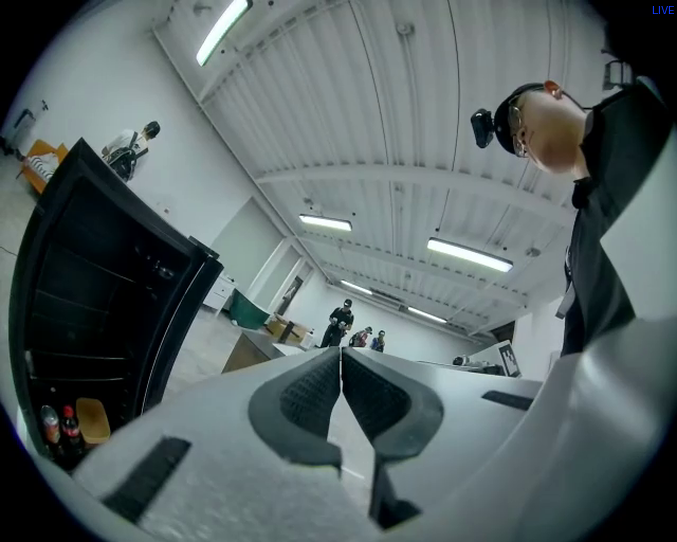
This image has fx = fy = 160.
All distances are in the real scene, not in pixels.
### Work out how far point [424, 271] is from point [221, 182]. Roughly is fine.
427 centimetres.

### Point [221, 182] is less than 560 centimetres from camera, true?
Yes.

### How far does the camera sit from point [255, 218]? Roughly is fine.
338 centimetres.

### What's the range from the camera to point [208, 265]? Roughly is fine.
33 centimetres.

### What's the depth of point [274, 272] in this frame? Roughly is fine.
434 centimetres.

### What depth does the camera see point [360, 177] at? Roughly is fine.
181 centimetres.

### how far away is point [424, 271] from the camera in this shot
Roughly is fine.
291 centimetres.

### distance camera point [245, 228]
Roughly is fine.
324 centimetres.

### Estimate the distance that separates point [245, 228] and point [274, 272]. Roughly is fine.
152 centimetres.

